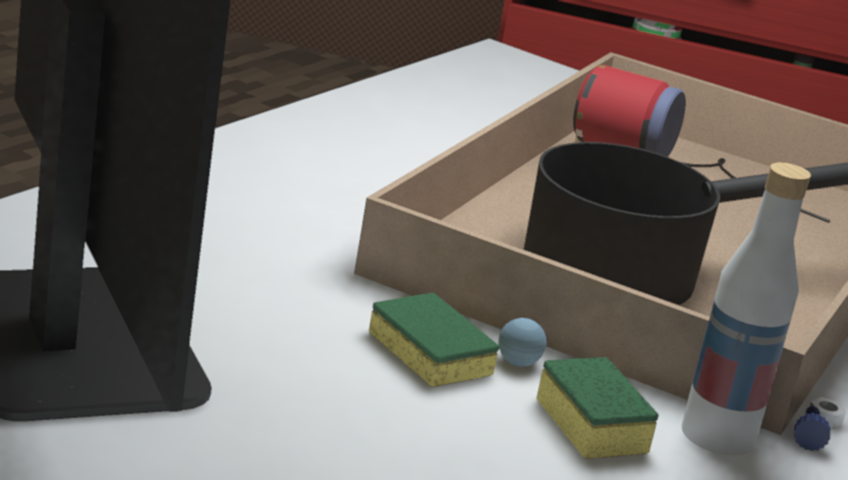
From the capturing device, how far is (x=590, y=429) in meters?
1.271

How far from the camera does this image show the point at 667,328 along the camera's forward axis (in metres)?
1.383

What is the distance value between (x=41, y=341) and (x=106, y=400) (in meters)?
0.089

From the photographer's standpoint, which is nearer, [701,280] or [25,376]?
[25,376]

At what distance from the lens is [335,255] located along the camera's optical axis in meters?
1.536

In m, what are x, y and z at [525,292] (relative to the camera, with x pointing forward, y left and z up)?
(1.434, -0.086, -0.045)

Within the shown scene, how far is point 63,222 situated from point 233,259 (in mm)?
277

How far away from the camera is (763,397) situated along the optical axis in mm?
1311

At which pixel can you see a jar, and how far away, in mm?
(628, 110), 1715 mm

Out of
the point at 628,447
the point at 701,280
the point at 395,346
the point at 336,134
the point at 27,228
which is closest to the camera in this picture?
the point at 628,447

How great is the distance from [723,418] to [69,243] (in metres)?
0.517

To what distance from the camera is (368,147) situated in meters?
1.789

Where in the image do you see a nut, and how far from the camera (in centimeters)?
(830,411), 138.8 centimeters

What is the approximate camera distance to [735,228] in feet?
5.717

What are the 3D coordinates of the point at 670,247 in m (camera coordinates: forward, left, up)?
(1.504, -0.220, -0.007)

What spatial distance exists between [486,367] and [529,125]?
1.561ft

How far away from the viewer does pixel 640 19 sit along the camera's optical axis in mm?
2665

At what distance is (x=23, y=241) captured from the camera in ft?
4.791

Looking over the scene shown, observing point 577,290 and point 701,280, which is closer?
point 577,290
